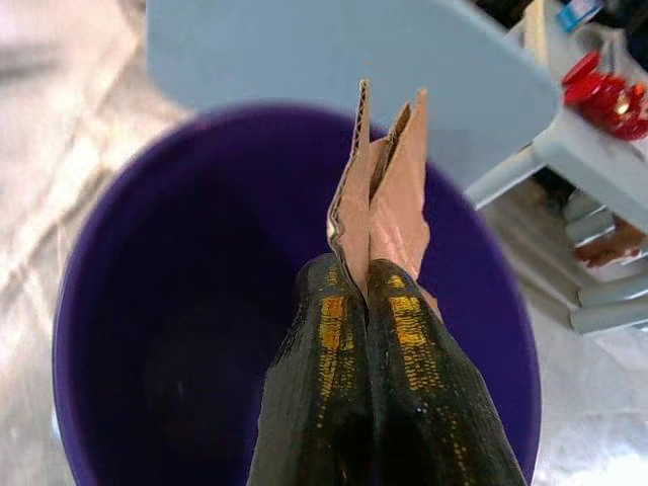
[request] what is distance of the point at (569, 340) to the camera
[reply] 1092 millimeters
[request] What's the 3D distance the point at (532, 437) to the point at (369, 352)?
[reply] 232 millimeters
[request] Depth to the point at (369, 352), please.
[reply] 65 millimeters
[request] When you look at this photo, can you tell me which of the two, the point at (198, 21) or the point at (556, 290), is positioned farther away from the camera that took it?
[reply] the point at (556, 290)
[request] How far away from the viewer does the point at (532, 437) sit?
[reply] 241 millimeters
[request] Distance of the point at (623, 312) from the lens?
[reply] 1098 millimeters
